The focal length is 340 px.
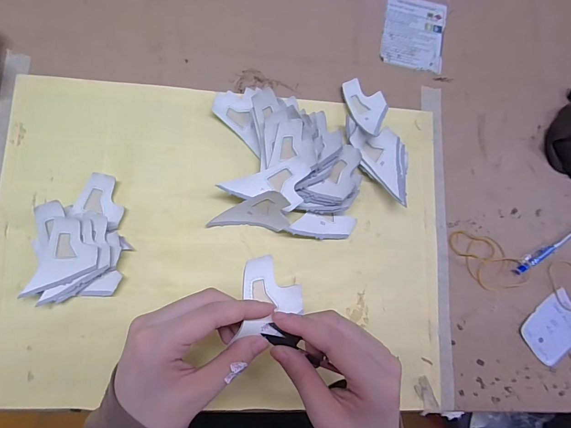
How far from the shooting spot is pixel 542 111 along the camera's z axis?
425mm

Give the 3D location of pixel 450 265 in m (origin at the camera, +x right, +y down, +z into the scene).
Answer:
(0.173, 0.055, 0.380)

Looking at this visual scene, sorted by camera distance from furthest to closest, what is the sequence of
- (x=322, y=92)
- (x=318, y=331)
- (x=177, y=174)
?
1. (x=322, y=92)
2. (x=177, y=174)
3. (x=318, y=331)

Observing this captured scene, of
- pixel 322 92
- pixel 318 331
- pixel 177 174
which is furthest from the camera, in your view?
pixel 322 92

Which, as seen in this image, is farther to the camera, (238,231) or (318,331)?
(238,231)

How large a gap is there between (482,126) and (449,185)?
0.081 metres

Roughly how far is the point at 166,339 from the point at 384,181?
0.858 feet

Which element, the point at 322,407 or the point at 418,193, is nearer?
the point at 322,407

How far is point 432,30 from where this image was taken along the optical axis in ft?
1.361

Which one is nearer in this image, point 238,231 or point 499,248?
point 238,231

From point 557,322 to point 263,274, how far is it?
34.9 centimetres

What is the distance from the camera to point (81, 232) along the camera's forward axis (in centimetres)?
29.6

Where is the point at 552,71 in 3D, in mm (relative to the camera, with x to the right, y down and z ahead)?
(310, -167, 430)

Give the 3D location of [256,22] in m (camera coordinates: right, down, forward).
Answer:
(-0.033, -0.210, 0.373)

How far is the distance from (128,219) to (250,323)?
0.171 m

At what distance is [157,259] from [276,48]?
10.20 inches

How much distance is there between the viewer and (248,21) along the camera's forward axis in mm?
371

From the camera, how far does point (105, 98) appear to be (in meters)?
0.333

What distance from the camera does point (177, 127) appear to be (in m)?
0.342

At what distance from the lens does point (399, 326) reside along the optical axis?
14.27 inches

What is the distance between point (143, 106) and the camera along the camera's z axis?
340 mm

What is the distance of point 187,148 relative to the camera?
34.2 centimetres

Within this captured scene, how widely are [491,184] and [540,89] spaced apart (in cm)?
13.1
